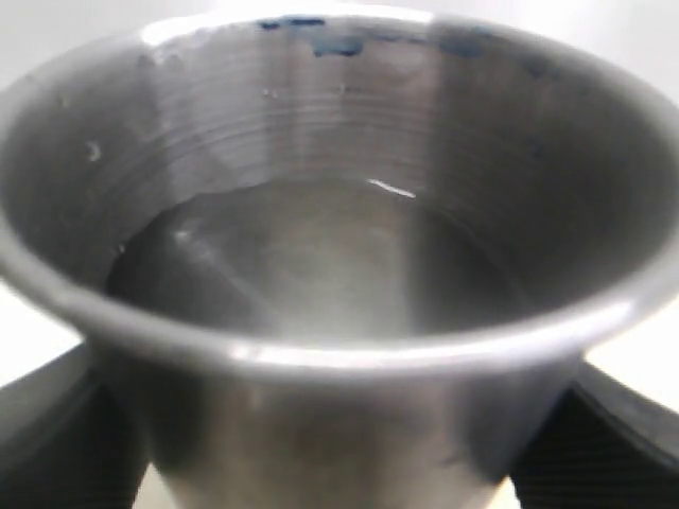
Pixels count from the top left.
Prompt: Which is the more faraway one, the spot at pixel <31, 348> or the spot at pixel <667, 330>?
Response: the spot at pixel <667, 330>

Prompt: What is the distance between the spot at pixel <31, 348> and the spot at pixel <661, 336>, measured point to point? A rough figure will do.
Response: 27 cm

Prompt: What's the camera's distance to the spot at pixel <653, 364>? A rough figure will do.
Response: 23 cm

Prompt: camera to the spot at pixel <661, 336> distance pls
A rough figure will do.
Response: 24 cm

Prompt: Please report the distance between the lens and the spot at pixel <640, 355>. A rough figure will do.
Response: 23 cm

